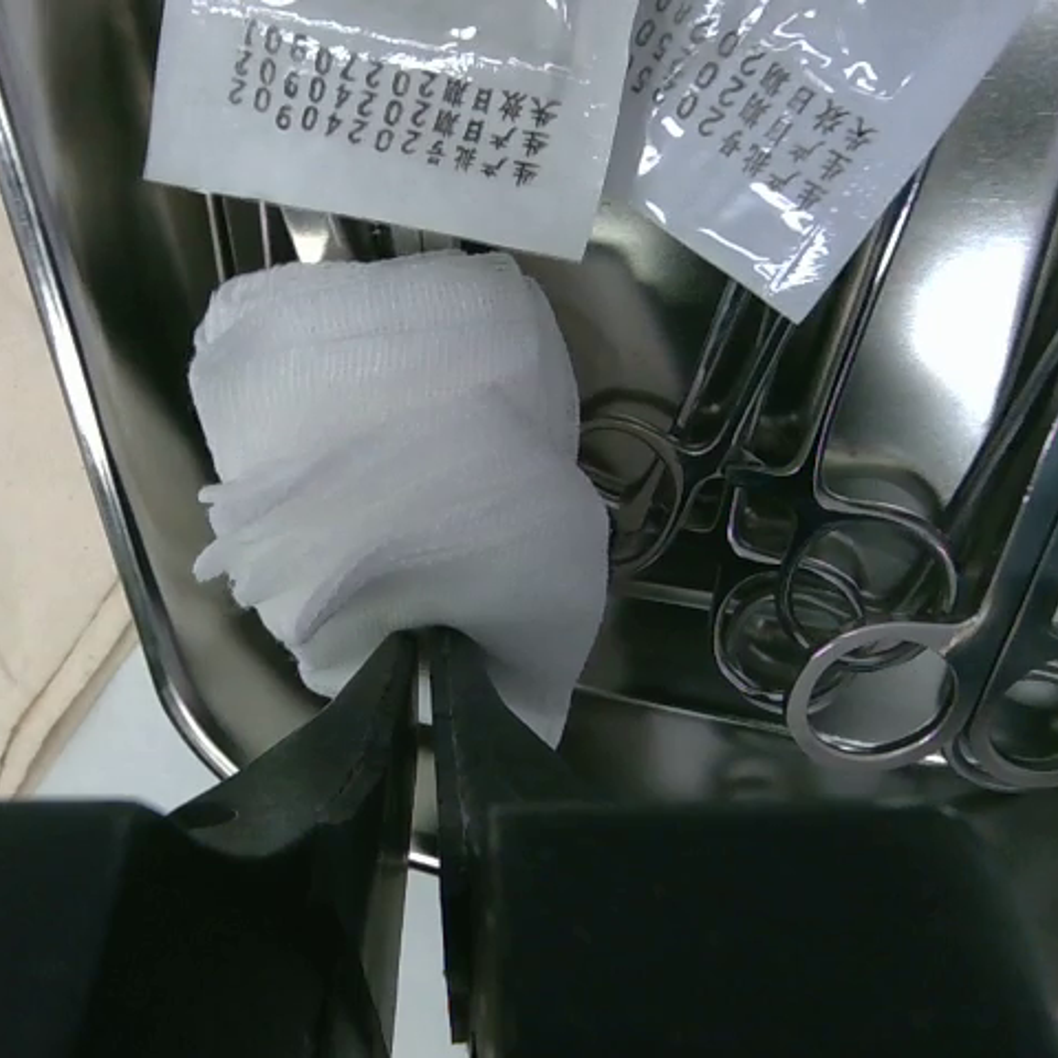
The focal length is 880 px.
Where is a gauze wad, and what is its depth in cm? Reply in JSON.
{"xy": [397, 463], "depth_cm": 12.5}
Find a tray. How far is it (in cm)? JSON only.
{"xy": [117, 380], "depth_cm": 12.7}
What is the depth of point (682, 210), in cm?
11.1
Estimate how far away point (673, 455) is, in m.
0.14
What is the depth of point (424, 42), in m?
0.11
